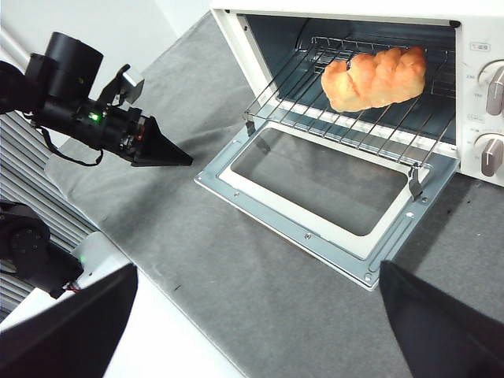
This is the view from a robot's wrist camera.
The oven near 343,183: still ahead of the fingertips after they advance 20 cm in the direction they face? Yep
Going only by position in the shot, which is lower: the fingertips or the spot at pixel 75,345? In the shot, the spot at pixel 75,345 appears lower than the fingertips.
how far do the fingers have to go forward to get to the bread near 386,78 Roughly 10.8 in ahead of the tips.
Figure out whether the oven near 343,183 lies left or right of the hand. My answer: right.
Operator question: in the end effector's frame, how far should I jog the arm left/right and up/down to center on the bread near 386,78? You'd move 5.1 in to the right and 1.8 in up.
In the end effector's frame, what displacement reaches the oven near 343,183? In gripper coordinates, the offset from the fingertips to the oven near 343,183 is 4.3 in to the right, 3.4 in down and 12.6 in forward.
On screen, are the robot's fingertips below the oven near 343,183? Yep.
